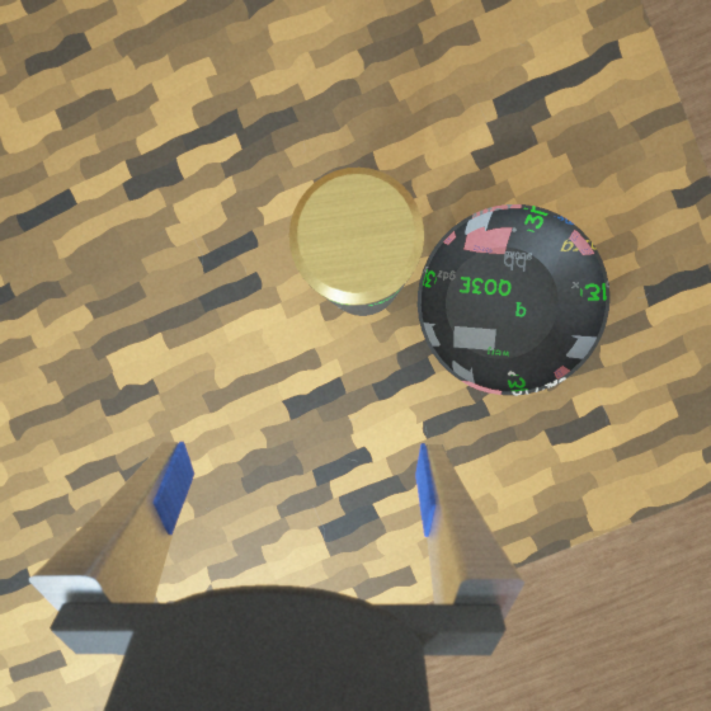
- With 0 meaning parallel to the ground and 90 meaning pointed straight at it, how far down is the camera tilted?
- 86 degrees.
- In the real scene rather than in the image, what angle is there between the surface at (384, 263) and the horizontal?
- 0 degrees.
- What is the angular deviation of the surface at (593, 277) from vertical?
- 34 degrees.
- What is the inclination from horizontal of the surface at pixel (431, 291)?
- 49 degrees.
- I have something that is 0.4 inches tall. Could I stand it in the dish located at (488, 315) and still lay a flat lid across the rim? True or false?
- True.
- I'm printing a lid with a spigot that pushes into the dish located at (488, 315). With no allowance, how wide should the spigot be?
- 4.6 inches.
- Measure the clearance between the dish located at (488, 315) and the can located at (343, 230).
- 0.4 inches.
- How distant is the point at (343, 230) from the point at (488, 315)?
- 6.4 inches.
